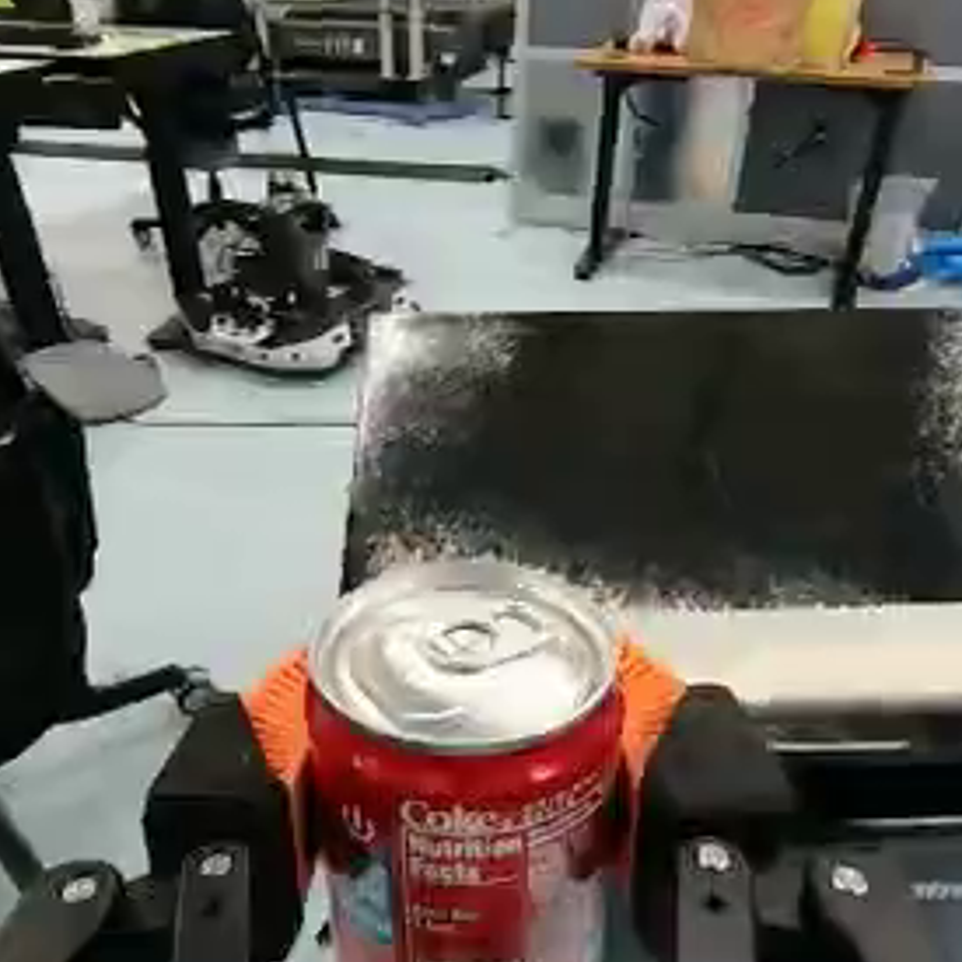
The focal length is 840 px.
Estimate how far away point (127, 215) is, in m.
3.666
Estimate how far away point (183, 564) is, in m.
1.650
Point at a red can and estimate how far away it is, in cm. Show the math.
Pixel: (460, 676)
Endpoints: (323, 848), (606, 848)
Span in the image = 606 − 323 = 283 px
True span ≈ 5.1 cm
Depth = focal length × true span ÷ span in the image = 840 × 5.1 ÷ 283 = 15.1 cm
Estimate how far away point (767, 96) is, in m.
3.060
